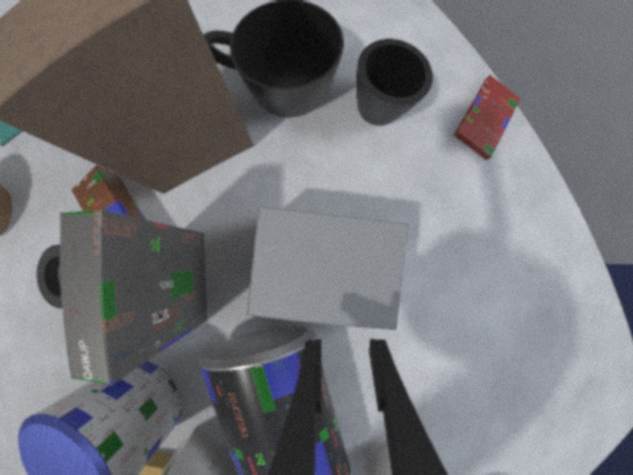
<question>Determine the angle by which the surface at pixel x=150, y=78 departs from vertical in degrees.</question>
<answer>~0 deg</answer>
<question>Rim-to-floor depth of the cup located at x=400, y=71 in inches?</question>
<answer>~2 in</answer>
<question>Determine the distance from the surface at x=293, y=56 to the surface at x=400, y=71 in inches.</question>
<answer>~3 in</answer>
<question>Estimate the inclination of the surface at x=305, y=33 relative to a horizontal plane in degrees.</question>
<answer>~83 deg</answer>
